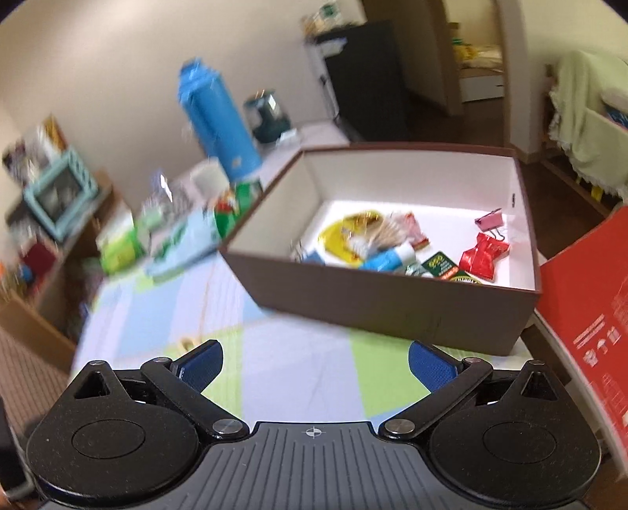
Check whether the distance from the camera to the pink clip at 490,220 is below 0.2 m. (Y/N) N
Distance between the point at 276,75 and the red wrapper at 482,258 please
Measure in meters. Digits only. 1.211
dist the brown box at 376,302 to the blue tube at 387,257 in meters? Digits only. 0.110
Tell me which of the brown box at 376,302 and the point at 420,266 is more distant from the lens. point at 420,266
What is the depth value of the red wrapper at 482,258 in meters? Digits only. 0.332
